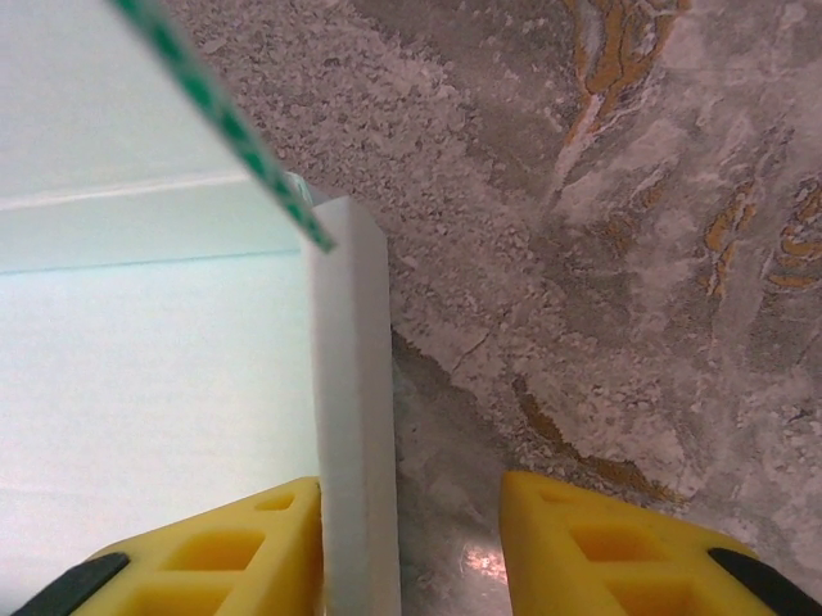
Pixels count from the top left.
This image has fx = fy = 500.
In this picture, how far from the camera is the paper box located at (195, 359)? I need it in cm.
11.6 cm
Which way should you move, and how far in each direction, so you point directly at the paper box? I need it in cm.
5.1 cm left; 1.2 cm up
